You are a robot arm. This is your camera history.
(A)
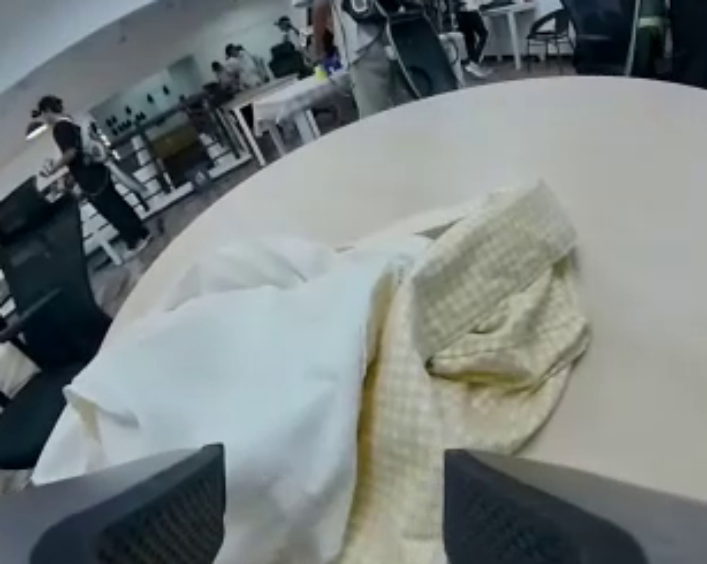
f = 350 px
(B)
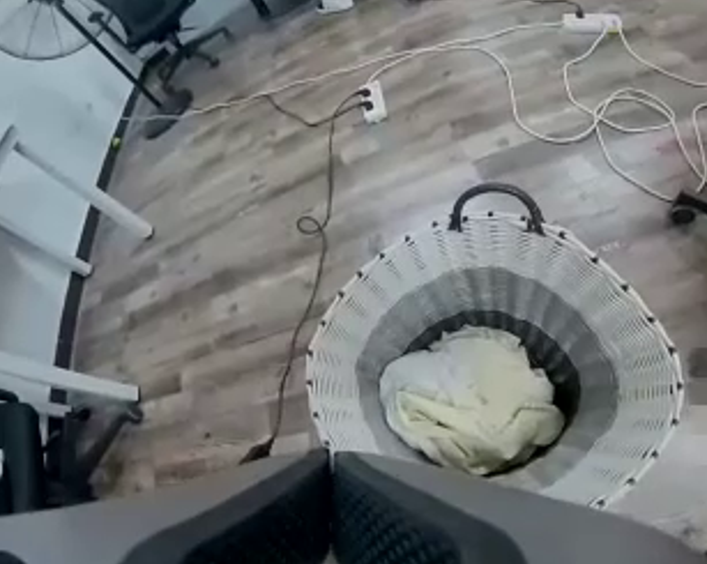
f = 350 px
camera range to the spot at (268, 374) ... 953 mm.
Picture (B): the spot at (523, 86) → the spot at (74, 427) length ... 2164 mm.
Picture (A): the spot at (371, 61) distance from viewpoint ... 1472 mm.
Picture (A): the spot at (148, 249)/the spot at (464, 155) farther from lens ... The spot at (148, 249).
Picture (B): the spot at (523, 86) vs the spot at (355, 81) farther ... The spot at (355, 81).
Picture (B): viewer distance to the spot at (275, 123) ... 1479 mm.
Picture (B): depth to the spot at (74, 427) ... 1096 mm.
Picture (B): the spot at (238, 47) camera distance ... 2117 mm.
